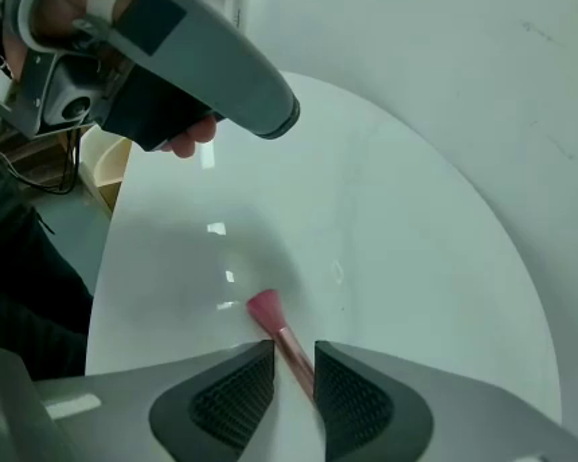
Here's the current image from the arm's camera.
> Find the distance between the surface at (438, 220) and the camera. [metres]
The camera is 0.217 m from the surface at (438, 220).
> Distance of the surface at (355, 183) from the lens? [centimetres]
The camera is 23.1 cm from the surface at (355, 183).
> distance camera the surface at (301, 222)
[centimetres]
Approximately 18.2 cm.
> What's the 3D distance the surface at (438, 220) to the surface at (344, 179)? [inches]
I'd say 5.1 in.
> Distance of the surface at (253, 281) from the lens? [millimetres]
I'd estimate 144 mm.
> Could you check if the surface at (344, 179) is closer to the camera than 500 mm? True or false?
true
